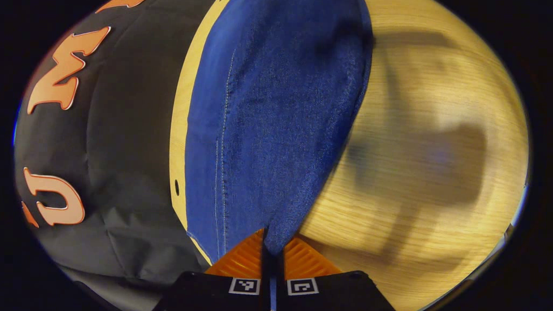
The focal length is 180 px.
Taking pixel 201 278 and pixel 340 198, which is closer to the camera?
pixel 201 278

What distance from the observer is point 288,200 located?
0.12 meters

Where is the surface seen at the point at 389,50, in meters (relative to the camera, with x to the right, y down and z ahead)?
(0.067, -0.070, 0.066)

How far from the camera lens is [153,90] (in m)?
0.40

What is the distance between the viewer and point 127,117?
35.5 cm

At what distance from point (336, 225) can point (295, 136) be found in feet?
0.24

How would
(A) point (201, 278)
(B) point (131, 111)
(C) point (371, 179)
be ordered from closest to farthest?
1. (A) point (201, 278)
2. (C) point (371, 179)
3. (B) point (131, 111)

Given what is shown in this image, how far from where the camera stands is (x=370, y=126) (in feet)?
0.27

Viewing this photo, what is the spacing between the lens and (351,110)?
8.8 centimetres

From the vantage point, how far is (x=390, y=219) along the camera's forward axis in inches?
2.91

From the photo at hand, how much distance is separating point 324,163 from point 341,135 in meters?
0.02

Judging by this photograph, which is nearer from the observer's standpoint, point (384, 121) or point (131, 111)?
point (384, 121)

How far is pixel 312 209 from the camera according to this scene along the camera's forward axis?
111 mm

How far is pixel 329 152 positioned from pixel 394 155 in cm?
3.9

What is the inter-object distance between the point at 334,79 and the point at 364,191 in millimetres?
77

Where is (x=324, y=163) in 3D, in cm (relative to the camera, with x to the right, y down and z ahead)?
(3.0, 0.5, 10.2)

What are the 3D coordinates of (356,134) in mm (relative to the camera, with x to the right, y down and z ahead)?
(45, -14, 89)

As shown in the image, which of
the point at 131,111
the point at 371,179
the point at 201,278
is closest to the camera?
the point at 201,278

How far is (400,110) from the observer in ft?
0.23

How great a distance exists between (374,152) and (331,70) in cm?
6.2

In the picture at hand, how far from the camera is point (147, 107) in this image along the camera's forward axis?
401mm

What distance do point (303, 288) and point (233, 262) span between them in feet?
0.15
